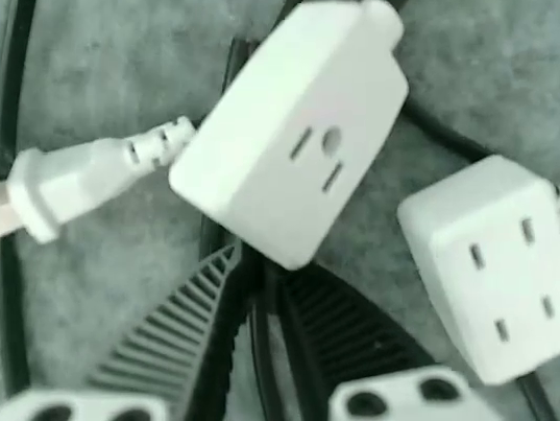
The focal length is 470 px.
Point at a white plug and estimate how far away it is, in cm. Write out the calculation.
Location: (485, 235)
Endpoints: (462, 170), (540, 364)
Apparent span = √((540 − 462)² + (364 − 170)²) = 209 px
Actual span ≈ 4.8 cm
Distance = focal length × actual span / apparent span = 470 × 4.8 / 209 = 10.8 cm
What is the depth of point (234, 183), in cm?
8.6
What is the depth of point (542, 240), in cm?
10.3
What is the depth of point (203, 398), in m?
0.079
